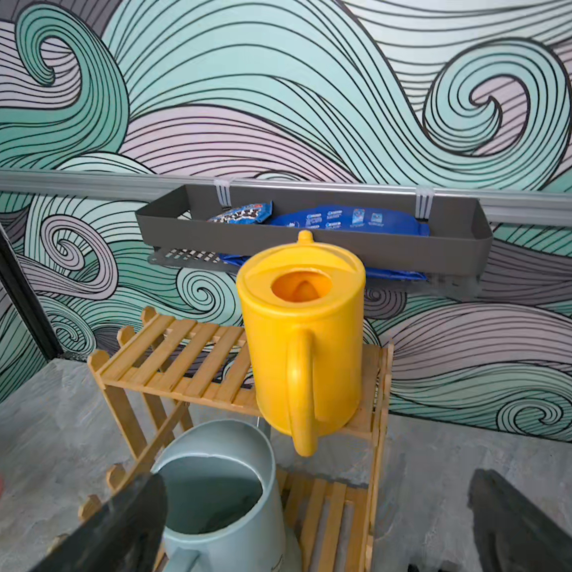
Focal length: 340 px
Tell me the distance from the viewpoint to the yellow can. Report lengths in mm. A rough figure will do.

258 millimetres

Does the yellow can fit in 160 millimetres of space side to side? Write 1 for yes and 0 for no.

1

Checking: how far is the wooden rack from my camera right now? Report lengths in mm. A rough figure will do.

350 millimetres

